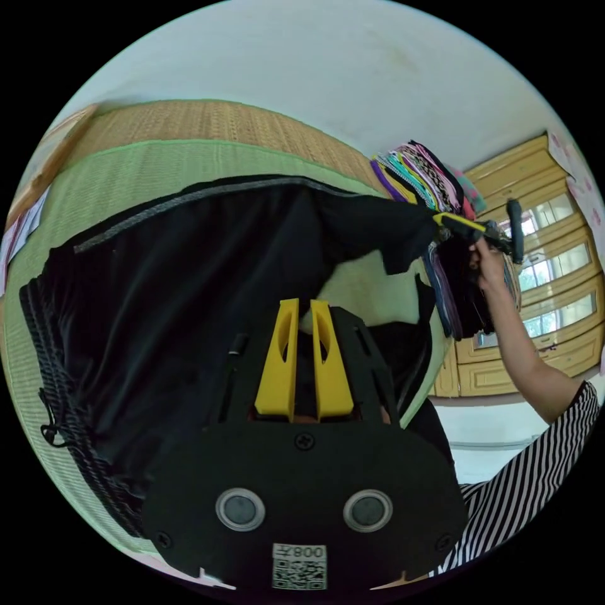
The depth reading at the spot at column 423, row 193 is 557 millimetres.
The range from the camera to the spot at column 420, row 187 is 558 millimetres.
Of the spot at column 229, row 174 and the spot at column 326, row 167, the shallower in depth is the spot at column 229, row 174.
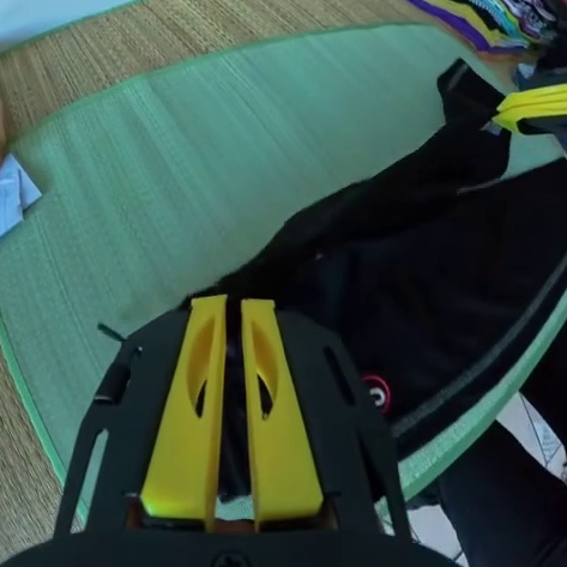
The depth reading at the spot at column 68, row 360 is 333 millimetres.
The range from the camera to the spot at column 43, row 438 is 296 millimetres.
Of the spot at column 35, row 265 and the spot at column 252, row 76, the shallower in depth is the spot at column 35, row 265.
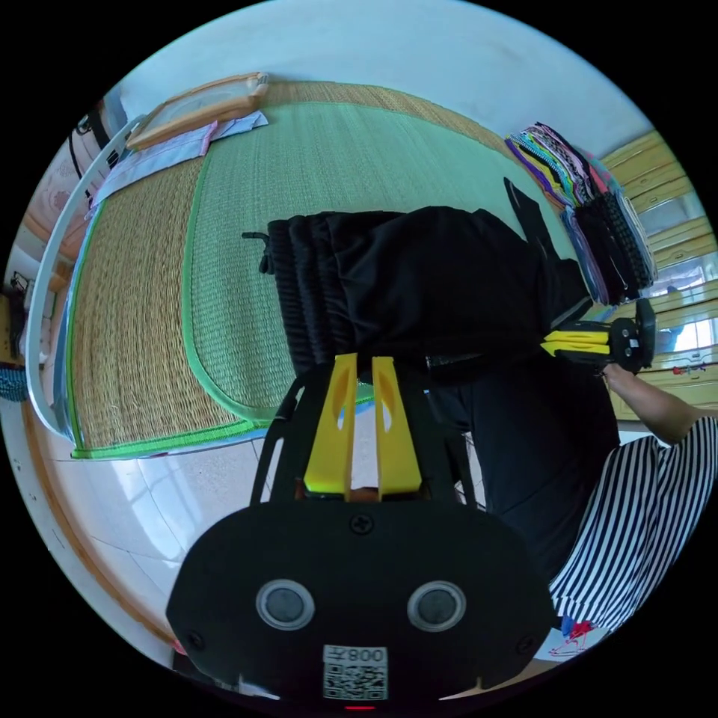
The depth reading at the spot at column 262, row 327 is 223 millimetres.
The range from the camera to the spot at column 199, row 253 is 203 millimetres.
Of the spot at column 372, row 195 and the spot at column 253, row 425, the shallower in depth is the spot at column 253, row 425.
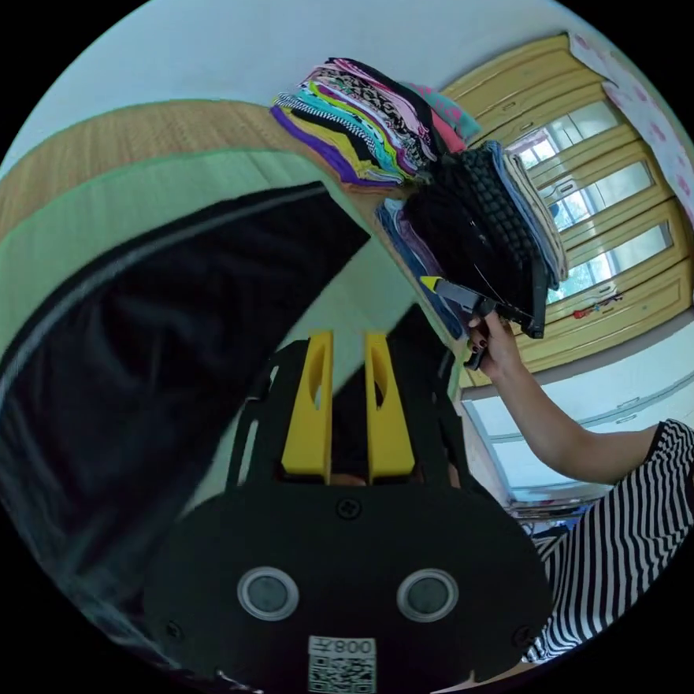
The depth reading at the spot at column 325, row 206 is 421 millimetres.
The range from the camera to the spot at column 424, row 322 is 528 millimetres.
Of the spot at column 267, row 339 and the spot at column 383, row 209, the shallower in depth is the spot at column 267, row 339.
